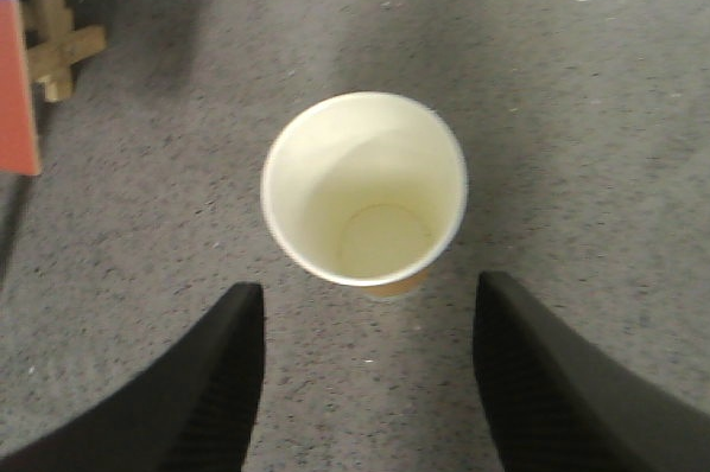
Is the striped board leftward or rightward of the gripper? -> Left
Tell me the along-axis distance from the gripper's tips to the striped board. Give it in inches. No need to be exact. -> 7 inches
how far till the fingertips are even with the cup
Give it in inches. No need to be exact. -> 8 inches
